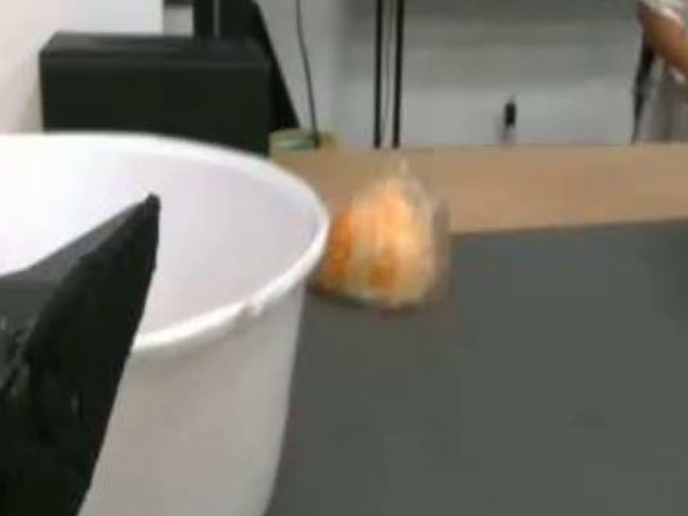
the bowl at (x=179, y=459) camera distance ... 26 cm
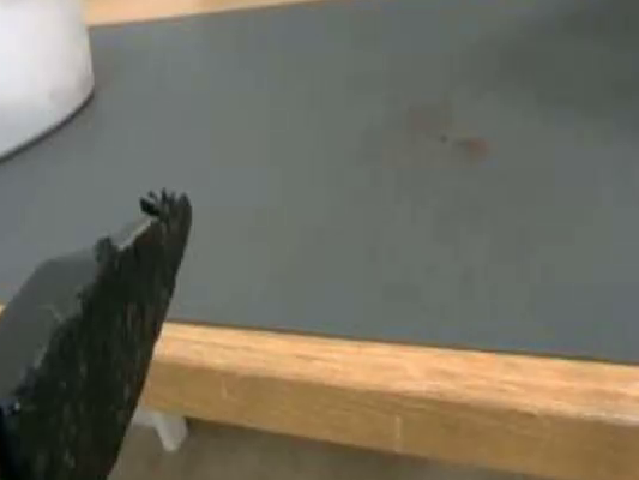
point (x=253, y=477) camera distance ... 123 cm
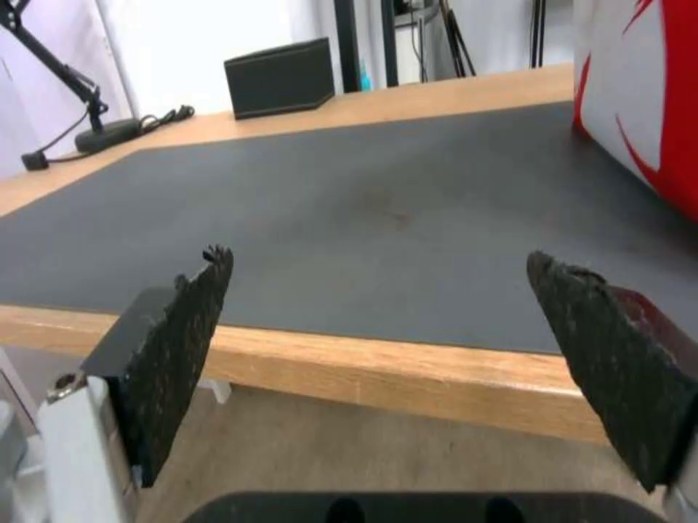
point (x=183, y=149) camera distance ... 67 cm
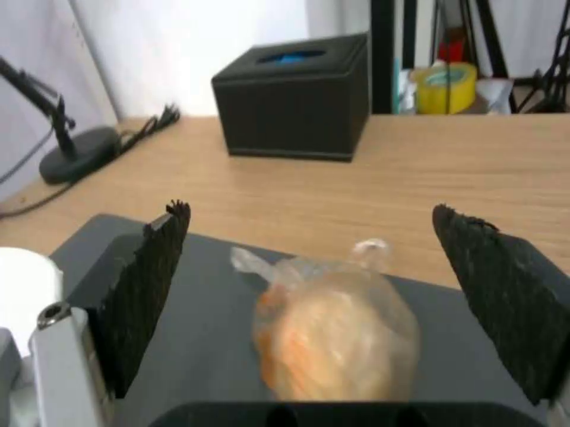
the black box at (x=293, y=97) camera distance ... 38 cm
